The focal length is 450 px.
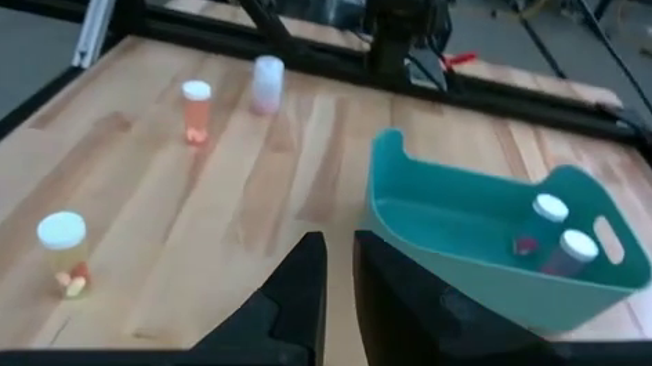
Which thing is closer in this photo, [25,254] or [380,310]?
[380,310]

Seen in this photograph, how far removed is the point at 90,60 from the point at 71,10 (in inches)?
5.17

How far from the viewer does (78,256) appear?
0.28 m

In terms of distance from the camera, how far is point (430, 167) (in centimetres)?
41.4

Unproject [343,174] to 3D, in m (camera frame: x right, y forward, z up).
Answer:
(0.017, 0.458, 0.009)

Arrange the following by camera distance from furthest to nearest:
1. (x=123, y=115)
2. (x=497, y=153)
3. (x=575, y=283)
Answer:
(x=497, y=153) → (x=123, y=115) → (x=575, y=283)

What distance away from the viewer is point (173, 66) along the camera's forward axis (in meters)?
0.57

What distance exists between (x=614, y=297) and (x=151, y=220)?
1.122ft

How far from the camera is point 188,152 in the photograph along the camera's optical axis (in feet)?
1.44

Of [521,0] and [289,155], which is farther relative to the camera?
[521,0]

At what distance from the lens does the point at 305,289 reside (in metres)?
0.08

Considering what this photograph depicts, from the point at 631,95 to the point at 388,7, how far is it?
2879mm

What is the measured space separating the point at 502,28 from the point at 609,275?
3.39 meters

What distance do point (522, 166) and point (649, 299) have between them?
7.25 inches

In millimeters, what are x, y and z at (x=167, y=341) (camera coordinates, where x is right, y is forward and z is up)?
(-103, 288, -103)

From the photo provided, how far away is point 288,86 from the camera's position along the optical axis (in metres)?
0.58

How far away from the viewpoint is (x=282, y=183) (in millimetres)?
431

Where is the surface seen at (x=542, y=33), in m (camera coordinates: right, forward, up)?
(1.610, 3.404, 1.116)

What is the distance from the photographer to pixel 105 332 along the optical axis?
11.18 inches

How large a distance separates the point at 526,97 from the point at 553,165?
0.15 metres

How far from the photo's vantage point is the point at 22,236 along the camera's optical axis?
12.83 inches

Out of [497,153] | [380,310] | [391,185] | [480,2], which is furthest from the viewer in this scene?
[480,2]

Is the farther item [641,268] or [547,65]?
[547,65]
